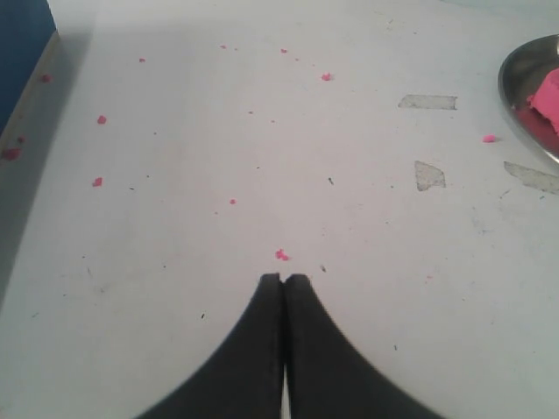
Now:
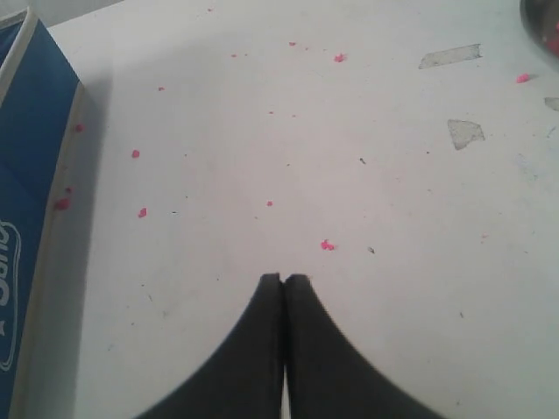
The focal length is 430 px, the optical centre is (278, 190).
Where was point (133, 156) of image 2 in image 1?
[99, 122]
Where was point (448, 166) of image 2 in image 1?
[408, 204]
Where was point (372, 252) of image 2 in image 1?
[324, 270]
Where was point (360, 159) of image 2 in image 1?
[329, 178]
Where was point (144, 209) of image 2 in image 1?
[99, 179]
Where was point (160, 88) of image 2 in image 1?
[141, 59]
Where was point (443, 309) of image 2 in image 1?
[379, 339]
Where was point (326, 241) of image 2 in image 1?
[281, 251]
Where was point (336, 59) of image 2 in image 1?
[323, 77]
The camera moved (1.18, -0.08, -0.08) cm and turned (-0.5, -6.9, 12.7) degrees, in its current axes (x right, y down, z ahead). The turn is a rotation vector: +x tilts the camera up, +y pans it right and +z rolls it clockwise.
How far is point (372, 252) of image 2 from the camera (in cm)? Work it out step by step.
Same point in image 1: (324, 270)
Lens distortion: small
Corrected for the turn = (324, 270) rotated by (0.5, 6.9, -12.7) degrees = (393, 250)
Parallax in x = 393 - 372 = 21 px
Pixels from centre = 393 - 278 = 115 px
Depth = (focal length * move right - pixels from centre * move ahead) / parallax = (430 * 1.18 - 115 * (-0.08)) / 21 = (507.4 - (-9.2)) / 21 = 516.6 / 21 = 24.6 cm
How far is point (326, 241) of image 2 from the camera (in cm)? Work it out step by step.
Same point in image 1: (281, 251)
Lens distortion: small
Corrected for the turn = (281, 251) rotated by (0.5, 6.9, -12.7) degrees = (346, 240)
Parallax in x = 346 - 326 = 20 px
Pixels from centre = 346 - 278 = 68 px
Depth = (focal length * move right - pixels from centre * move ahead) / parallax = (430 * 1.18 - 68 * (-0.08)) / 20 = (507.4 - (-5.44)) / 20 = 512.84 / 20 = 25.6 cm
